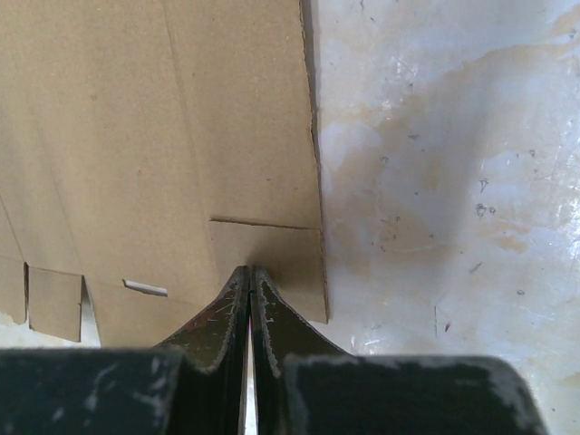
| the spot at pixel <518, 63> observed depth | 0.096 meters. |
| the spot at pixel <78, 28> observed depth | 0.144 meters. |
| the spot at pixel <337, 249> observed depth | 0.134 meters. |
